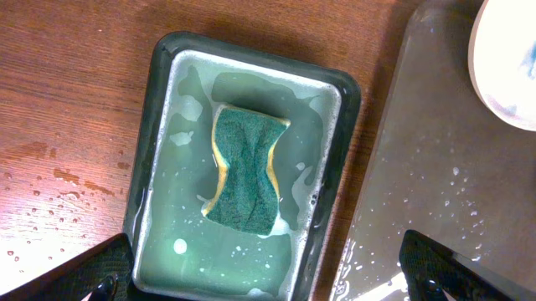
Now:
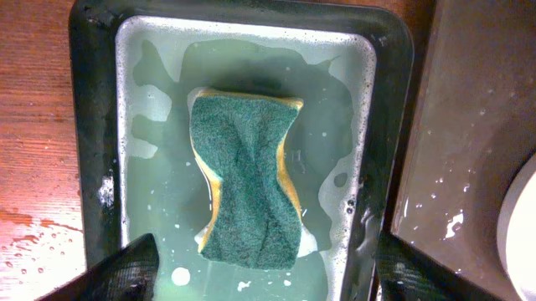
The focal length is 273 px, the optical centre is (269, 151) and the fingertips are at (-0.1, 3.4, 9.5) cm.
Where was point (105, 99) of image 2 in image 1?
[159, 99]
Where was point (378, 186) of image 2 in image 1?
[334, 187]
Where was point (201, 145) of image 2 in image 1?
[220, 139]
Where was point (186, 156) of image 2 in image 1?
[204, 147]
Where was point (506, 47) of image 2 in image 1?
[436, 110]
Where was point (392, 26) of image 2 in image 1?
[351, 83]
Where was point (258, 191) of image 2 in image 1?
[252, 177]
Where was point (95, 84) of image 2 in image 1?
[156, 89]
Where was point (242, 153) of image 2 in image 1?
[246, 149]
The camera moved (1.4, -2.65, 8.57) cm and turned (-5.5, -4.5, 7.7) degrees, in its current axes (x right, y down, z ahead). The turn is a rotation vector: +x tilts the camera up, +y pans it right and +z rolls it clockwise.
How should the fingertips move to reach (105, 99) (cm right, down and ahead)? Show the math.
Same point in image 1: (159, 99)
Lens distortion: small
Corrected for the turn = (159, 99) rotated by (5.5, 4.5, -7.7) degrees = (174, 87)
Shift in x = 174 - 105 = 69 px
Pixels from centre = 174 - 269 = -95 px
Depth = (focal length * move right - pixels from centre * move ahead) / shift = (273 * 1.4 - (-95) * 8.57) / 69 = (382.2 - (-814.15)) / 69 = 1196.35 / 69 = 17.3 cm
Right of the camera ~ -10.5 cm
Down from the camera ~ -3.4 cm
From the fingertips = (right, down, depth) - fingertips = (-10.5, -3.4, 17.3) - (-0.1, 3.4, 9.5) = (-10.4, -6.8, 7.8) cm
Between the fingers? no
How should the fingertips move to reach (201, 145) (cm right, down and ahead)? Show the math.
Same point in image 1: (220, 139)
Lens distortion: small
Corrected for the turn = (220, 139) rotated by (5.5, 4.5, -7.7) degrees = (239, 118)
Shift in x = 239 - 201 = 38 px
Pixels from centre = 239 - 269 = -30 px
Depth = (focal length * move right - pixels from centre * move ahead) / shift = (273 * 1.4 - (-30) * 8.57) / 38 = (382.2 - (-257.1)) / 38 = 639.3 / 38 = 16.8 cm
Right of the camera = (x - centre x) * depth / focal length = (201 - 269) * 16.8 / 273 = -4.2 cm
Down from the camera = (y - centre y) * depth / focal length = (145 - 151) * 16.8 / 273 = -0.4 cm
From the fingertips = (right, down, depth) - fingertips = (-4.2, -0.4, 16.8) - (-0.1, 3.4, 9.5) = (-4.1, -3.8, 7.3) cm
Between the fingers? no
